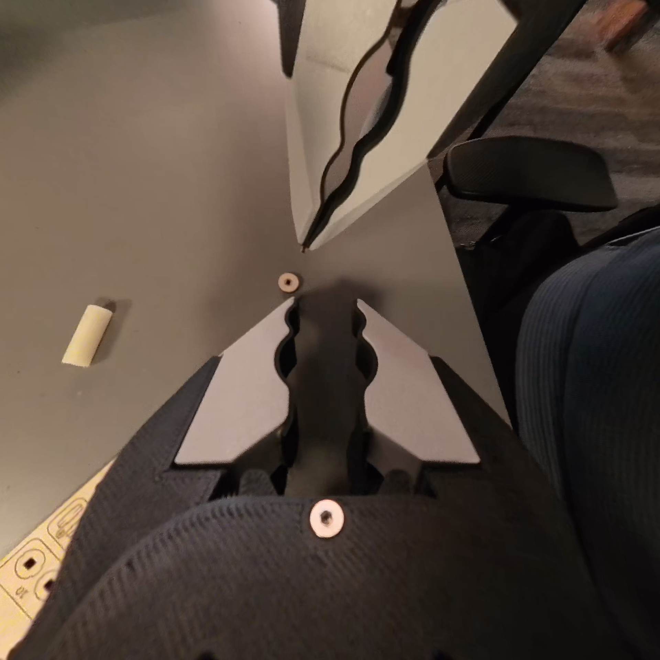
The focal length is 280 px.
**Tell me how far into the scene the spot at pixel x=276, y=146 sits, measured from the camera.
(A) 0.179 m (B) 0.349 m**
(A) 0.179 m

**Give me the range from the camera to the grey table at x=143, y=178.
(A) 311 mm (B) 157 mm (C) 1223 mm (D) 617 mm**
(B) 157 mm

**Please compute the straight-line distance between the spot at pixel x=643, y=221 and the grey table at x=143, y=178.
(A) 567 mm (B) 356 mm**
(A) 567 mm

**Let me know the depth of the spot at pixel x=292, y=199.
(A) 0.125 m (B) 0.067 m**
(A) 0.125 m

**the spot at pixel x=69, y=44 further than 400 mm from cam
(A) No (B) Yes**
(A) No

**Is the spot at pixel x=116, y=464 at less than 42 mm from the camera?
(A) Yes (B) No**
(B) No

